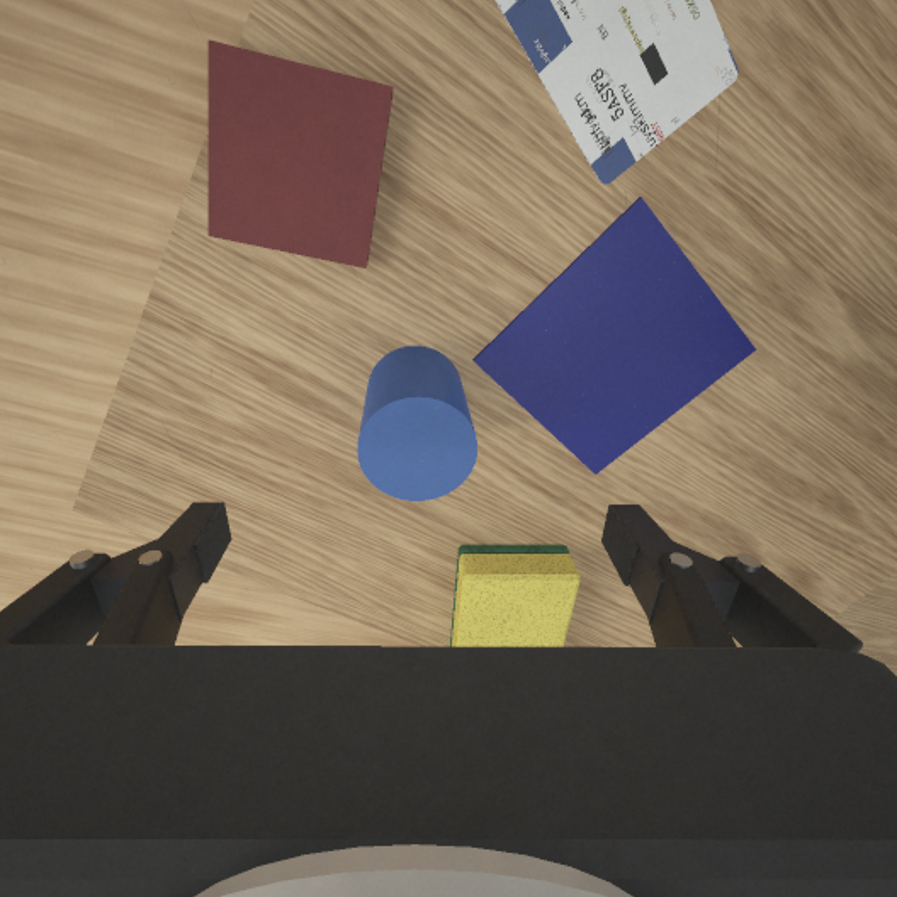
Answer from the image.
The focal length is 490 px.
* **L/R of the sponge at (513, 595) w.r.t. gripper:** right
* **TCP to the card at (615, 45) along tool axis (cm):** 9.2
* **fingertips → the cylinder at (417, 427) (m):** 0.042
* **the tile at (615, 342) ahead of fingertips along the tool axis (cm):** 9.5
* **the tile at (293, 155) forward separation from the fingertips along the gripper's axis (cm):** 8.1
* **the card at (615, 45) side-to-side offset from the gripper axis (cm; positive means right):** 6.6
